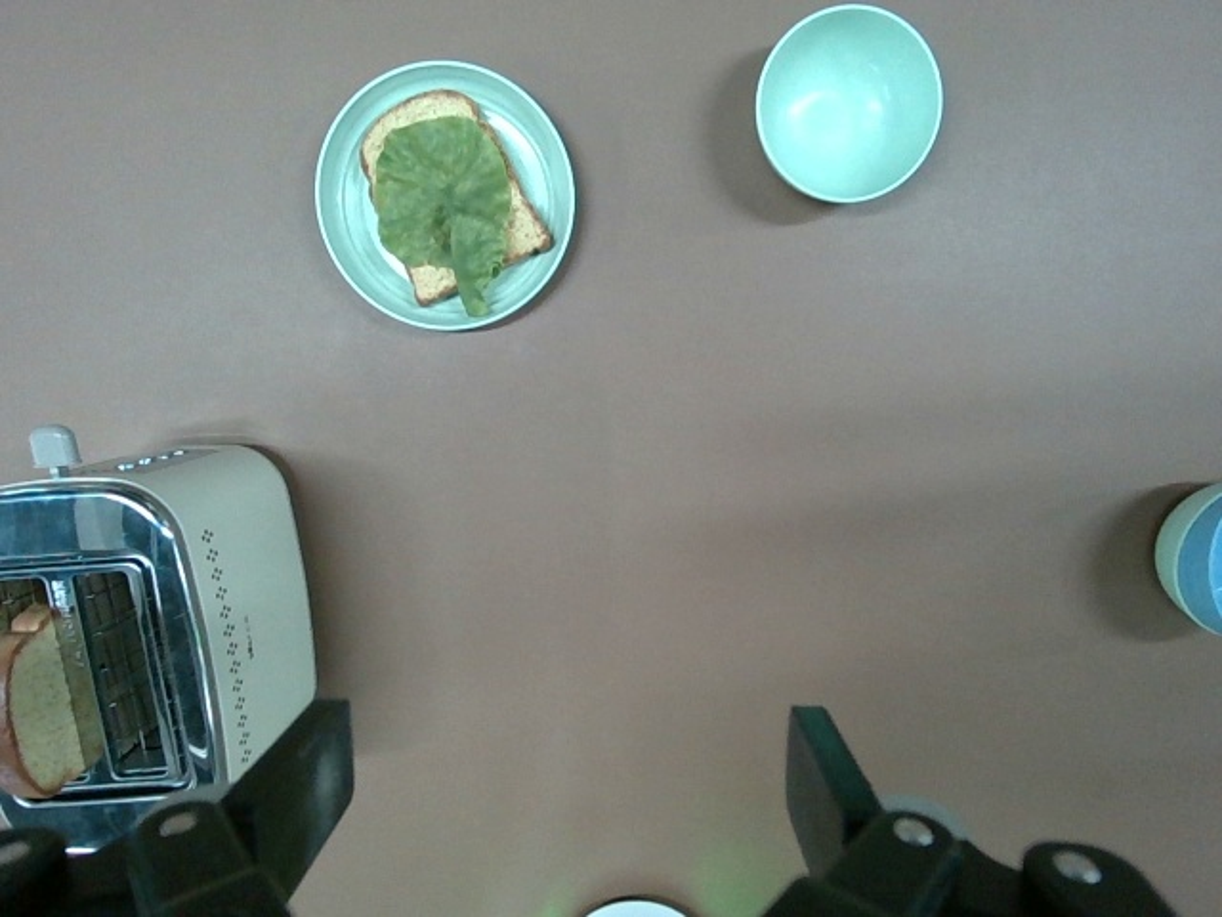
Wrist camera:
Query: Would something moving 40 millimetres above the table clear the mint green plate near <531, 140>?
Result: yes
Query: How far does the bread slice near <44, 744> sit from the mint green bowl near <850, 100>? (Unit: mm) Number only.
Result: 714
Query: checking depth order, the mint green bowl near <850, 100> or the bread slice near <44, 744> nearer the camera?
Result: bread slice
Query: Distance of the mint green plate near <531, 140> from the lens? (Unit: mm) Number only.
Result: 574
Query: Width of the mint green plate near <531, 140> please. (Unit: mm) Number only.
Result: 200
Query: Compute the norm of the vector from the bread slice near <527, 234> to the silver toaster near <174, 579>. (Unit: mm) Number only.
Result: 344
